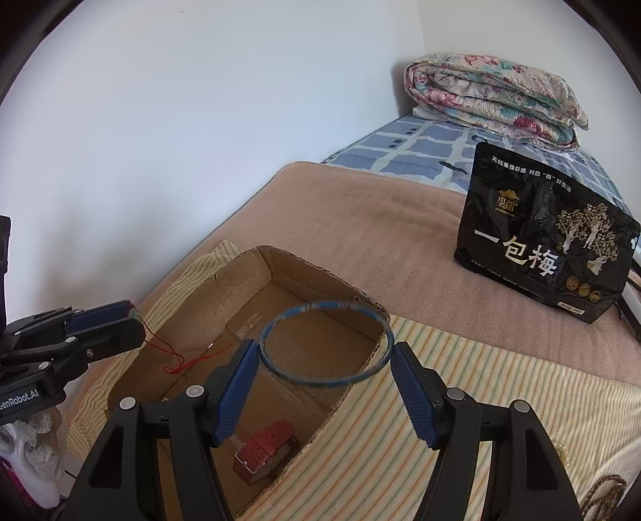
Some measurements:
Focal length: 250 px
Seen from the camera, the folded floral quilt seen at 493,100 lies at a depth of 0.550m.
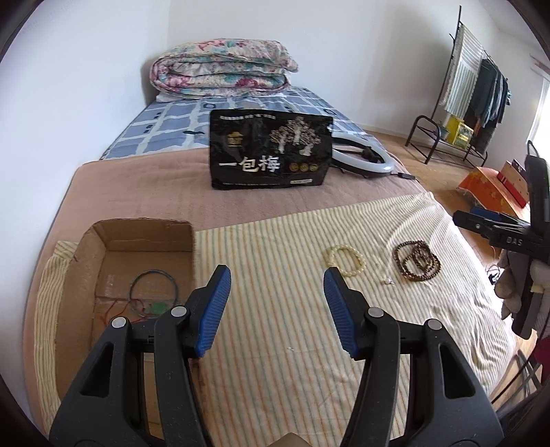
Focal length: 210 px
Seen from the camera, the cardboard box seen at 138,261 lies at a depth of 0.253m.
